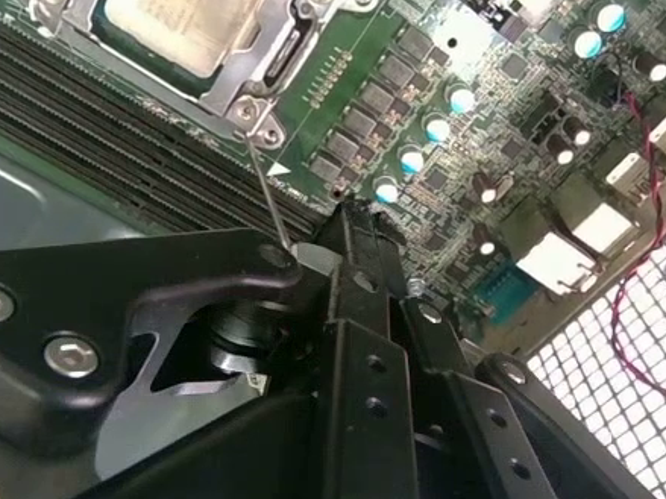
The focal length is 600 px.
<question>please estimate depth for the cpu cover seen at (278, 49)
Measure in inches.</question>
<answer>The camera is 7.7 inches from the cpu cover seen at (278, 49).</answer>
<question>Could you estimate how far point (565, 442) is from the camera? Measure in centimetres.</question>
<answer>I'd say 10.1 centimetres.</answer>
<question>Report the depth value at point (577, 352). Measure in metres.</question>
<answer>The camera is 0.199 metres from point (577, 352).</answer>
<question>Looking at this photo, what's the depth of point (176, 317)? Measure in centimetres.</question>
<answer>9.3 centimetres from the camera.</answer>
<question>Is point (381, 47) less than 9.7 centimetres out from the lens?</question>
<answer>No.</answer>
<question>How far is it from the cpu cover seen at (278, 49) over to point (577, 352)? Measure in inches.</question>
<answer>Roughly 5.5 inches in a straight line.</answer>
